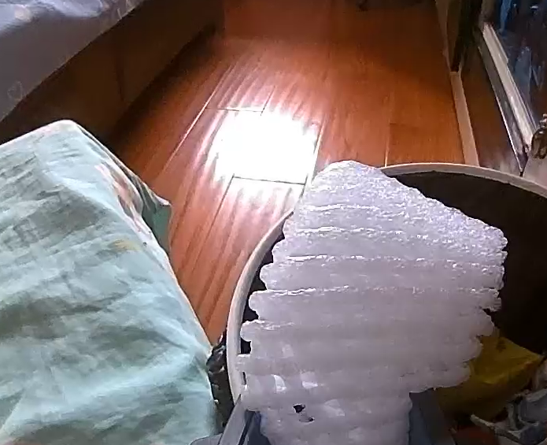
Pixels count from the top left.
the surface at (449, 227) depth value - 0.115 m
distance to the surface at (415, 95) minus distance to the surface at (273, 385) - 1.246 m
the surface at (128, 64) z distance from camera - 1.156 m
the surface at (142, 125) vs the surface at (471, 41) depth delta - 0.246 m
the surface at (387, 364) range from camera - 0.096 m
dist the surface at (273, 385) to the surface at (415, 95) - 1.371 m
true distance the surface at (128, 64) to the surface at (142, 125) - 0.179 m
